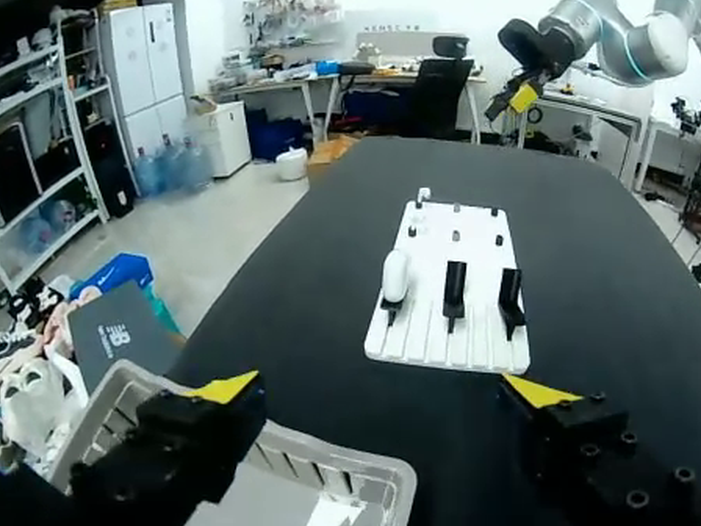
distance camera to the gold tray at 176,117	Can't see any gold tray
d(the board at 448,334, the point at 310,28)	11.5 ft
